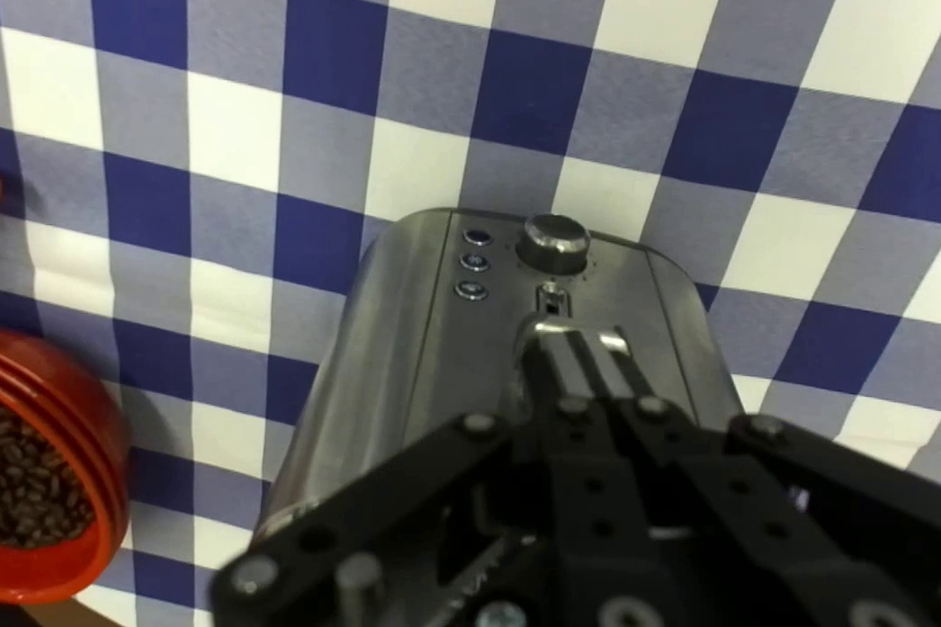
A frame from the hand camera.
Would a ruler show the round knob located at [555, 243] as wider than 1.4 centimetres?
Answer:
yep
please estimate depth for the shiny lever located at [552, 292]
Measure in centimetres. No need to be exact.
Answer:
23 centimetres
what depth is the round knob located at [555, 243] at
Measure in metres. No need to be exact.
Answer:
0.23 metres
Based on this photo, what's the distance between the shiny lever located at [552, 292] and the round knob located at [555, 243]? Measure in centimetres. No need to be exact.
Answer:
2 centimetres
